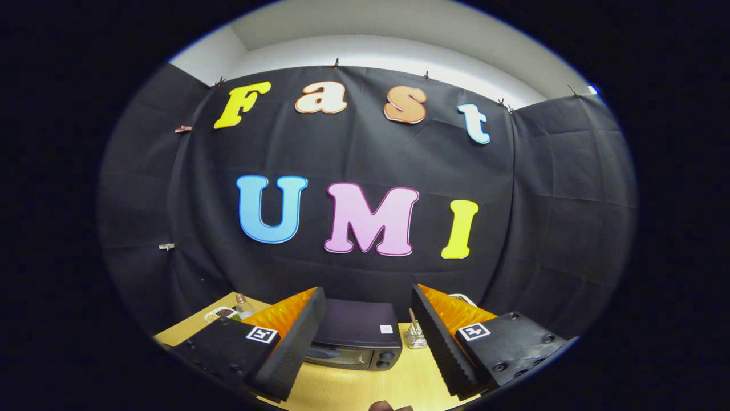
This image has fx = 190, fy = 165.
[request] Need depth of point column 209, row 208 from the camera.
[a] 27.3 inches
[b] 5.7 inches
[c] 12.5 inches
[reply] a
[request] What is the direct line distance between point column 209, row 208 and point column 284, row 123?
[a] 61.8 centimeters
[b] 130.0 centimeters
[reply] a
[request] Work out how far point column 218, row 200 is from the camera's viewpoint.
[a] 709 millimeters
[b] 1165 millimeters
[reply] a
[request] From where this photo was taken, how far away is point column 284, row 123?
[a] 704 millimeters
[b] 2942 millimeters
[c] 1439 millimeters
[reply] a
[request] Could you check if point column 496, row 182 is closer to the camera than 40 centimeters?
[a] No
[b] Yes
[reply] a
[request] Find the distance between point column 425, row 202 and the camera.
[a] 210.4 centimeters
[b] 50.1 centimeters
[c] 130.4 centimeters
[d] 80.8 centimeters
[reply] d
